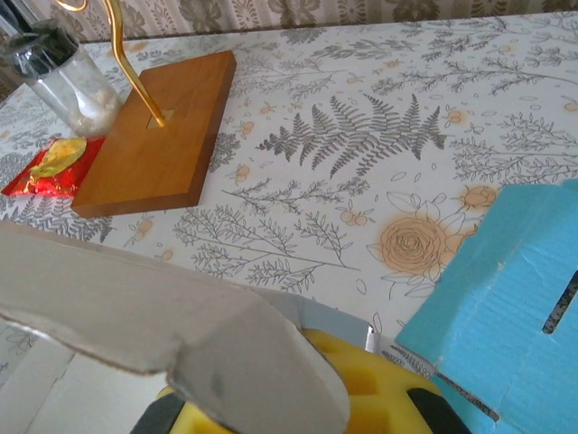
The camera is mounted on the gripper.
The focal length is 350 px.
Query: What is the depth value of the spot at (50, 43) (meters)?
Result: about 0.319 meters
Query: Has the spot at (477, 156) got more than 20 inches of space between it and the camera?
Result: no
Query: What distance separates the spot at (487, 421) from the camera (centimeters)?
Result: about 15.2 centimeters
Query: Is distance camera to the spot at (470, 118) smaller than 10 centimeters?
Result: no
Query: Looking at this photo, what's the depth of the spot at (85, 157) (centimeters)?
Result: about 35.2 centimeters
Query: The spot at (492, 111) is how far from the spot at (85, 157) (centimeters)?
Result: about 37.5 centimeters
